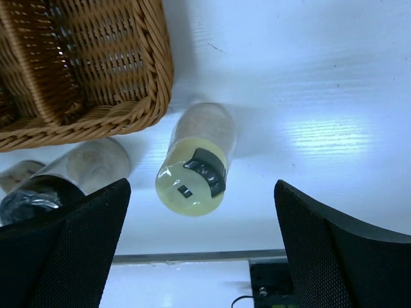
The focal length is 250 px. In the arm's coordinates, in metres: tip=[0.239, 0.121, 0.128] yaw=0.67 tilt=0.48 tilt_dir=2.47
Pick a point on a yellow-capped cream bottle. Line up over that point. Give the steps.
Yellow-capped cream bottle: pixel (193, 163)
Going straight down, the gripper lands at: (204, 174)
Gap right in the image ≈ -0.007 m
Gap up in the image ≈ 0.007 m
Image right, in the arm's axes = (cos(yaw), sin(yaw)) = (cos(0.67), sin(0.67)) = (0.784, 0.621)
Image up, in the arm's axes = (-sin(yaw), cos(yaw)) = (-0.621, 0.784)
Move = gap right × image right + gap up × image up = -0.007 × (0.784, 0.621) + 0.007 × (-0.621, 0.784) = (-0.010, 0.001) m
Target = tip + move = (0.239, 0.121) + (-0.010, 0.001) = (0.229, 0.122) m
Distance to move = √((-0.010)² + 0.001²) = 0.010 m
Already lined up (within 0.02 m)? 0.010 < 0.02, so yes
